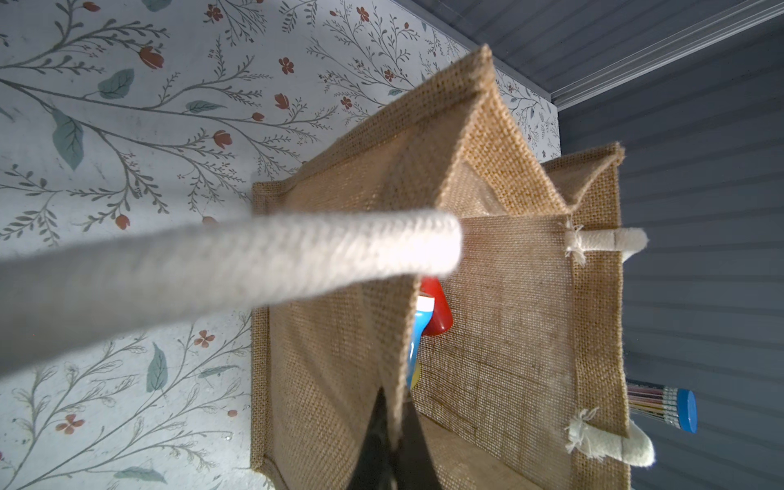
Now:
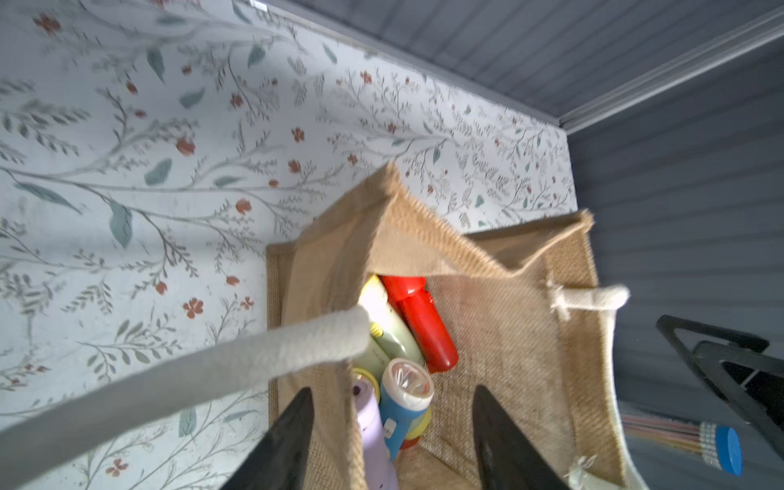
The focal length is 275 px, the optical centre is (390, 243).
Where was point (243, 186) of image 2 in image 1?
[222, 115]
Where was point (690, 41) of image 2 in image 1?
[687, 17]
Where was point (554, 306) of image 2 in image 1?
[570, 250]
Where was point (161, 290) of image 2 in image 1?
[122, 225]
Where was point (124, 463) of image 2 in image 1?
[79, 419]
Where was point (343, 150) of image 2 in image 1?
[336, 91]
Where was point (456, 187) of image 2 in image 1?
hidden
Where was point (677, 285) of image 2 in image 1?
[651, 261]
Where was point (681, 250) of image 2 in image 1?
[657, 227]
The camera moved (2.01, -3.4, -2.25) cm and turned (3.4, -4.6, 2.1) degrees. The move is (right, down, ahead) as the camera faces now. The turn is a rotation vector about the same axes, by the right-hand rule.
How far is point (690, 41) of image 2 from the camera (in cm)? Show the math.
In image 1: (687, 17)
Lens distortion: small, but non-square pixels can throw off triangulation
Depth ≈ 50.7 cm
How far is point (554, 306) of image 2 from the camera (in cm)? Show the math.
In image 1: (570, 250)
Lens distortion: small
Corrected for the turn = (570, 250) rotated by (-3.4, 4.6, -2.1) degrees = (604, 260)
Disparity in x = 604 − 554 = 50 px
Pixels from centre = 604 − 390 = 214 px
Depth = (focal length × move right − pixels from centre × move ahead) / disparity = (275 × 2.01 − 214 × (-2.25)) / 50 = (552.75 − (-481.5)) / 50 = 1034.25 / 50 = 20.7 cm
